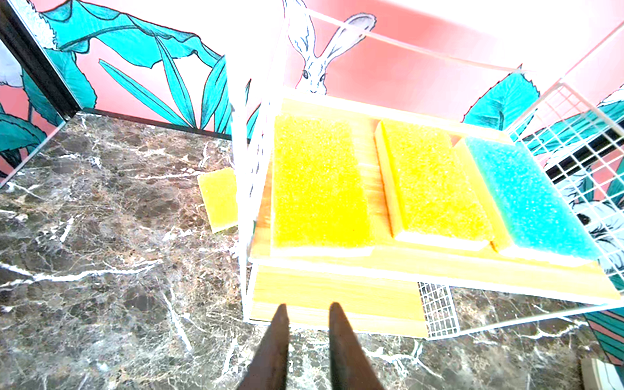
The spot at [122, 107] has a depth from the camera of 503 mm.
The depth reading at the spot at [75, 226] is 358 mm.
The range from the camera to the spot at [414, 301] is 401 mm.
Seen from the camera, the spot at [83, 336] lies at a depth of 292 mm.
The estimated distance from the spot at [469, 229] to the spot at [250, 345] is 317 mm.
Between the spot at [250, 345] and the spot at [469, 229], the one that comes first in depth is the spot at [469, 229].
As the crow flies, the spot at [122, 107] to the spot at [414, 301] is 729 mm.
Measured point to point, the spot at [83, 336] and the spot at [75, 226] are 166 mm apart.
